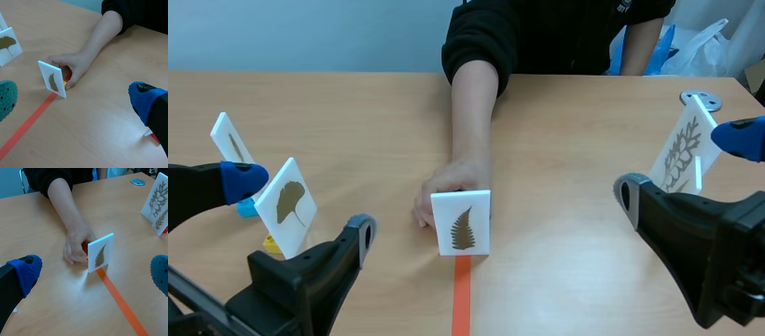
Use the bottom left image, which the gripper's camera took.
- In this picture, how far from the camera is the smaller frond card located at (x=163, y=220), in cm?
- 42.5 cm
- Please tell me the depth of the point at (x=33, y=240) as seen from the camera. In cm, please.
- 41.8 cm
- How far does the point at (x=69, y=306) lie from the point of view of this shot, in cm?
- 30.1 cm
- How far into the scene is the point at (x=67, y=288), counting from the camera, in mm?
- 327 mm
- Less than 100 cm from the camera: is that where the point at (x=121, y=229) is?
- yes
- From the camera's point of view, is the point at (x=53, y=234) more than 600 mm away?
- no
